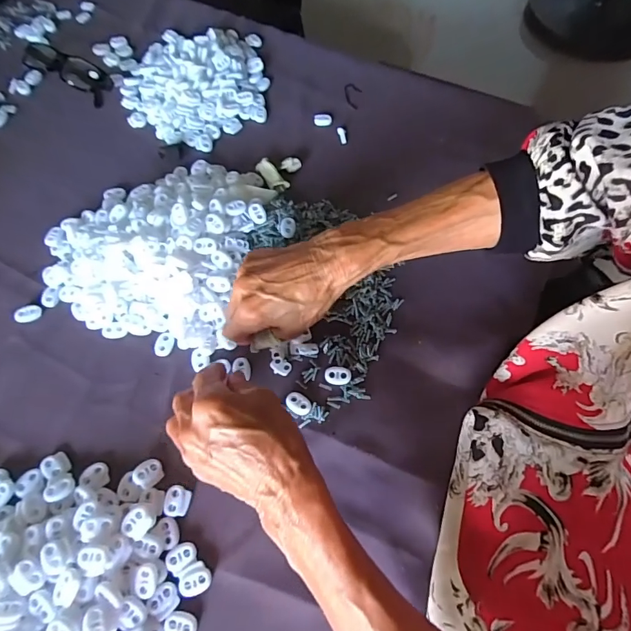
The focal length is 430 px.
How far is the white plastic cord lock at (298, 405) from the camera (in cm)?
36.7
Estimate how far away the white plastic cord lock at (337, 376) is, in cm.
37.9
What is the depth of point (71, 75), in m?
0.522
